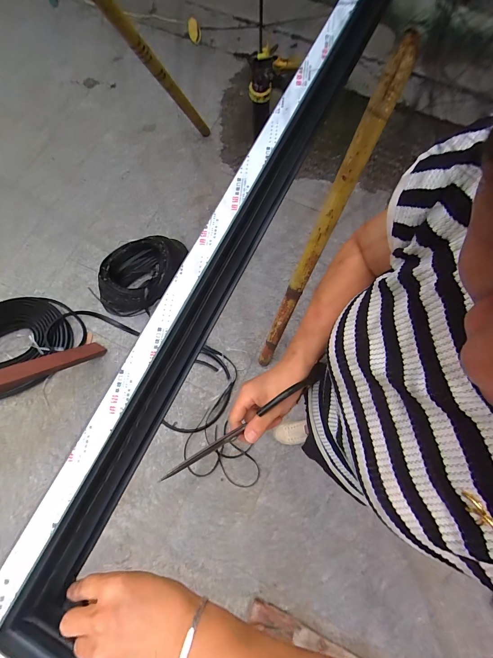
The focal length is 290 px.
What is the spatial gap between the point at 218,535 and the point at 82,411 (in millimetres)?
859

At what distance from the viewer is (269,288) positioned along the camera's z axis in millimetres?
1630

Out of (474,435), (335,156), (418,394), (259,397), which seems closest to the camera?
(474,435)

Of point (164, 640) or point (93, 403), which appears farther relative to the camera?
point (93, 403)

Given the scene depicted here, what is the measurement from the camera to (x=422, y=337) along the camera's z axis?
0.252 meters

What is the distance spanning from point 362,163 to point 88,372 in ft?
4.947

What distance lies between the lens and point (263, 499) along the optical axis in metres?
1.332

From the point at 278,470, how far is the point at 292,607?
0.523 m

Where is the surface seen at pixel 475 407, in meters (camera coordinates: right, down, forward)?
(0.162, 0.055, 0.207)

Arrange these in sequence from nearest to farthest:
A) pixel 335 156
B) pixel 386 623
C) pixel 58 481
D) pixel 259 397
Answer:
pixel 58 481, pixel 259 397, pixel 386 623, pixel 335 156

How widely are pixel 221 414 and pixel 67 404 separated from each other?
810 millimetres

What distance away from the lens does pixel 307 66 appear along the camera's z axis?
41.9 centimetres

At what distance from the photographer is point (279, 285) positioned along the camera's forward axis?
1.645 metres

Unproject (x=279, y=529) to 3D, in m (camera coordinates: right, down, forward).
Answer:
(0.147, 0.888, 1.301)

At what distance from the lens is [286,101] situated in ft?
1.318

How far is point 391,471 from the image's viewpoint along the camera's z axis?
0.874 ft

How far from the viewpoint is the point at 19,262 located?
1.728 metres

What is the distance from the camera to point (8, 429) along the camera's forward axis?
142.8 centimetres

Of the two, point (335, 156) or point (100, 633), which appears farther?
point (335, 156)

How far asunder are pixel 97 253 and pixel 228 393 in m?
1.123

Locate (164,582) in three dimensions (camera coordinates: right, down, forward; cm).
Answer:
(-8.2, 25.3, 29.3)

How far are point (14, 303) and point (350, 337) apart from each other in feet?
6.044

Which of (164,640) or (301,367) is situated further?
(301,367)
